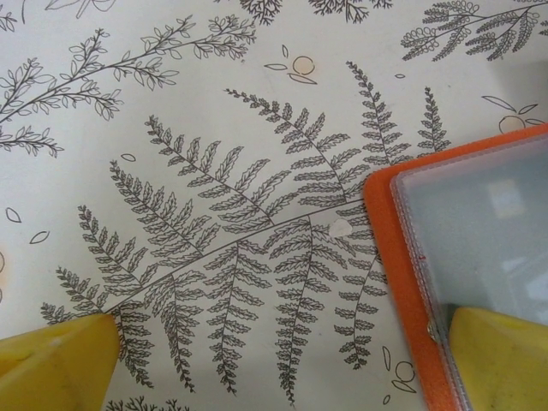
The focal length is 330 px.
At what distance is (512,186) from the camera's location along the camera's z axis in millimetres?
103

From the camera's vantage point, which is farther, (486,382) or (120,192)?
(120,192)

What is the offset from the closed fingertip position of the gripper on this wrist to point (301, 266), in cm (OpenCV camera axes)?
(0.6, -1.5, 1.2)

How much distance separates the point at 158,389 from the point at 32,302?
49mm

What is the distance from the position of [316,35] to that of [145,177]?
78mm

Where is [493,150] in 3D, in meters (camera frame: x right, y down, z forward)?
(0.068, -0.018, 0.104)

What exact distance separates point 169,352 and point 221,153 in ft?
0.214

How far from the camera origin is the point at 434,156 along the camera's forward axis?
0.107 meters

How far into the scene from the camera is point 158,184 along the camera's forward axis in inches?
4.38

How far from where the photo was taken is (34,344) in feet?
0.241

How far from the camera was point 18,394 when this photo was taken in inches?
2.41

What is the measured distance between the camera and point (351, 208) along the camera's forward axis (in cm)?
10.8

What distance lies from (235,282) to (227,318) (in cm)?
1.1

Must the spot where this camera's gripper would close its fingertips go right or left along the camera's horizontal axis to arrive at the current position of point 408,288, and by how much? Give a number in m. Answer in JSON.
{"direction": "right", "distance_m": 0.038}

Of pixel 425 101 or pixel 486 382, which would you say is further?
pixel 425 101

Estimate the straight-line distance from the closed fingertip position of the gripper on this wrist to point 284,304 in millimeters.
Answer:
11

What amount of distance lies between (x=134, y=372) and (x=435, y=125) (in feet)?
0.413

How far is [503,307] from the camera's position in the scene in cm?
9.9

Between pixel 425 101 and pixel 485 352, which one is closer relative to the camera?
pixel 485 352

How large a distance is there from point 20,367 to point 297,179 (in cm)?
8.3

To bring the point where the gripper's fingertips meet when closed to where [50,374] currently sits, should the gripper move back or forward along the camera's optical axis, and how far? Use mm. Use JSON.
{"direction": "back", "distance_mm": 25}

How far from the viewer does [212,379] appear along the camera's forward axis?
0.101 metres

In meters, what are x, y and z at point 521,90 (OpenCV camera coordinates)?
(0.084, -0.040, 0.113)

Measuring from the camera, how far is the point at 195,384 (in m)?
0.101

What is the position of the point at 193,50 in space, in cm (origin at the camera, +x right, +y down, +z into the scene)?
(-3.0, -5.6, 11.9)
